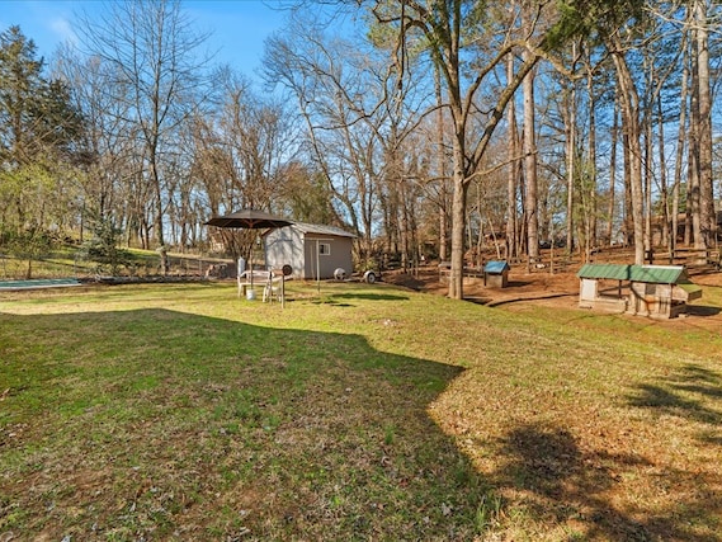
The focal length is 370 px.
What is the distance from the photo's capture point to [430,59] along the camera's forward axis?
10.3 meters

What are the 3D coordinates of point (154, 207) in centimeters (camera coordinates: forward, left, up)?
(2806, 1636, 500)

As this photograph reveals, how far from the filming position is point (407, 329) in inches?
258

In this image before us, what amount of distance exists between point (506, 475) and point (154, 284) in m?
13.4

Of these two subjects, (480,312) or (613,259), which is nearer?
(480,312)

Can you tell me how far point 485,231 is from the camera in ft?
94.8

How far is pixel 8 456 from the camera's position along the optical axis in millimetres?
2507

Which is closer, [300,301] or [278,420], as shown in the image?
[278,420]

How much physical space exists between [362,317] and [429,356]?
232 centimetres

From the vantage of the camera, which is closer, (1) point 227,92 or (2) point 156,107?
(2) point 156,107

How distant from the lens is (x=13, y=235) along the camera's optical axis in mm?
11624

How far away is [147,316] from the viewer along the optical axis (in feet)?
22.6

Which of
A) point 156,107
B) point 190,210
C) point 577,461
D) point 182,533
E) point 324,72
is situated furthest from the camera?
point 190,210

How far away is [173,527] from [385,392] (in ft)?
7.80

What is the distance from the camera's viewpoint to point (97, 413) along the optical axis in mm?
3131

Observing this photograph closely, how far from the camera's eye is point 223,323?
265 inches

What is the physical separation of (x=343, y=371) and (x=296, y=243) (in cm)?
1284

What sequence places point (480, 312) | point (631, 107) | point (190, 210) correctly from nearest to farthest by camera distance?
point (480, 312) → point (631, 107) → point (190, 210)

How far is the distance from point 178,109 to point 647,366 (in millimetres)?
19483

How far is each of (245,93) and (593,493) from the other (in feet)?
72.2

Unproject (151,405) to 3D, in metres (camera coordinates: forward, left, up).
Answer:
(3.33, 1.97, -1.26)

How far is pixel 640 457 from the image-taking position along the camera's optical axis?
3.08 meters

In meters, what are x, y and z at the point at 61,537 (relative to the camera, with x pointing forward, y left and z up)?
(1.87, 1.59, -1.42)
